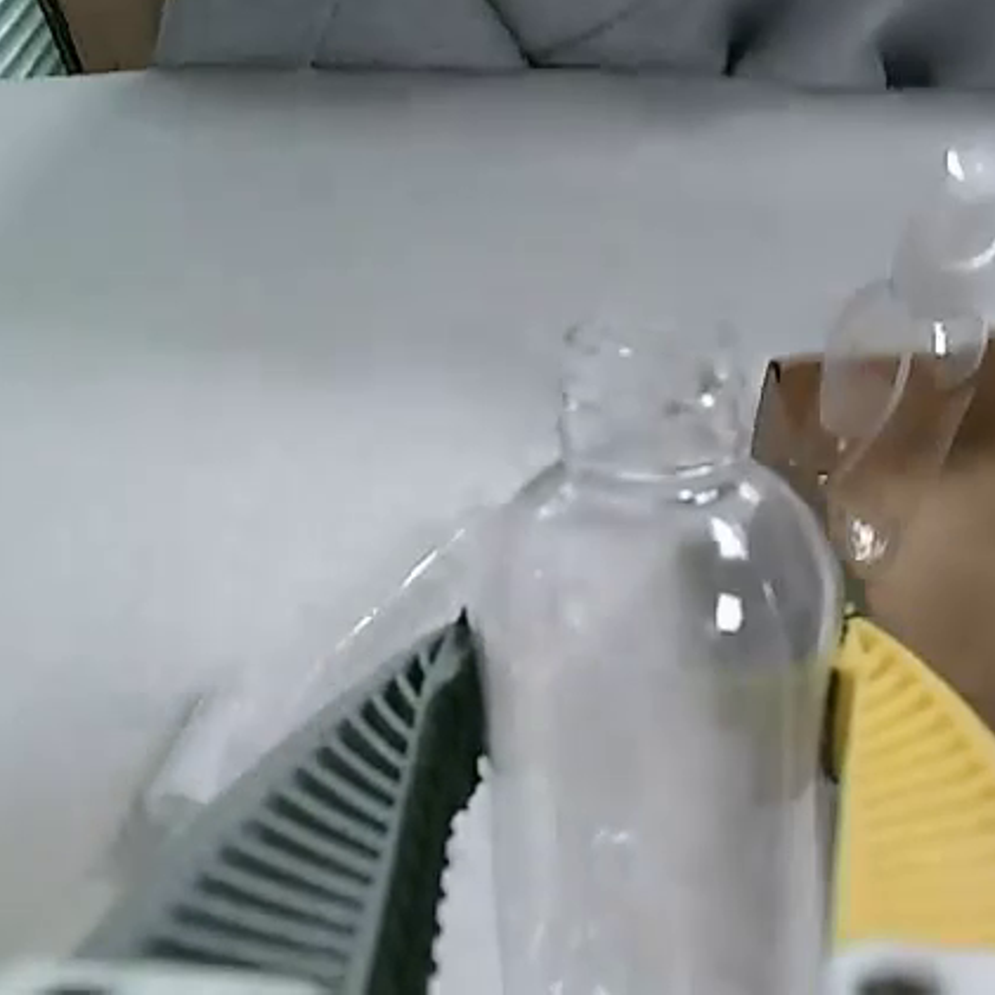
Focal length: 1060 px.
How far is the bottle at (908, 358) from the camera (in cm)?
28.1
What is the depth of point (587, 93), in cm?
49.9
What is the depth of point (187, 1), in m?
0.455
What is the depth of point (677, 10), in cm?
43.9
